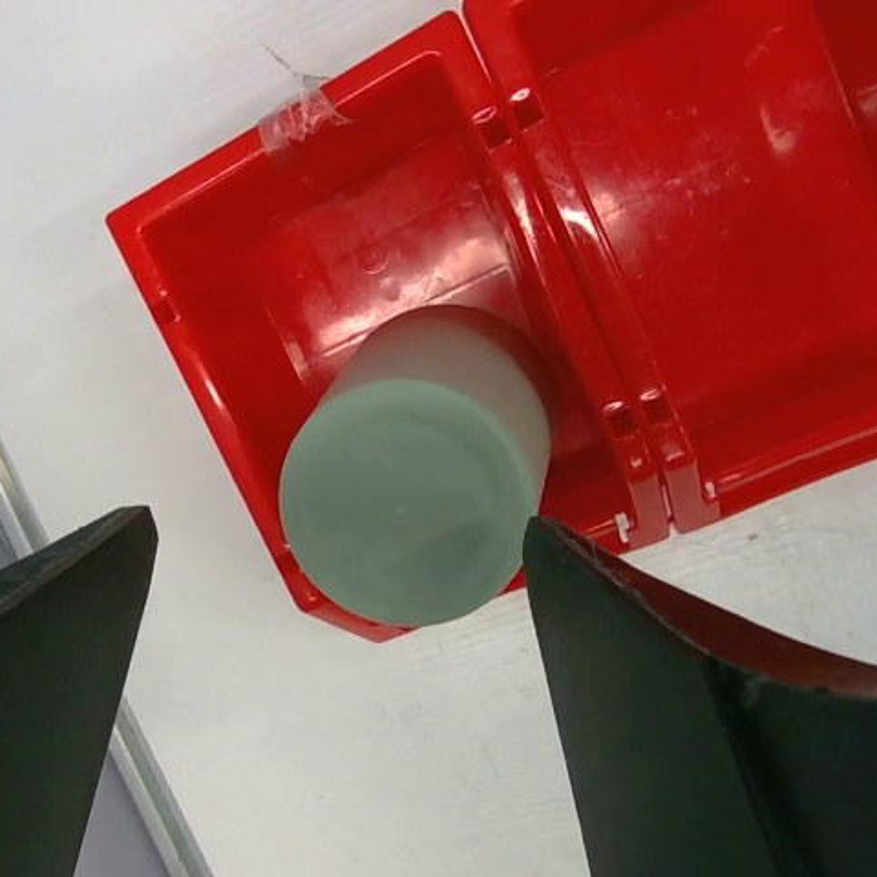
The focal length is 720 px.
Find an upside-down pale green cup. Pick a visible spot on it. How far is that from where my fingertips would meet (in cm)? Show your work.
Where the fingertips would meet: pixel (335, 529), depth ~ 14.9 cm
Upside-down pale green cup: pixel (413, 466), depth ~ 16.5 cm
Ahead = object depth - fingertip depth = 16.5 - 14.9 = 1.6 cm
Right of the fingertips ~ 1.7 cm
Down from the fingertips ~ -1.3 cm
Straight-line distance = sqrt(ahead**2 + right**2 + down**2) = sqrt(1.6**2 + 1.7**2 + (-1.3)**2) = 2.7 cm
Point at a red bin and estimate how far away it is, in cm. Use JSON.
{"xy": [236, 256], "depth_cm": 28.0}
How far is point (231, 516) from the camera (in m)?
0.321
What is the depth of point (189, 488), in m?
0.322
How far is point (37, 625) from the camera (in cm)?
9.9
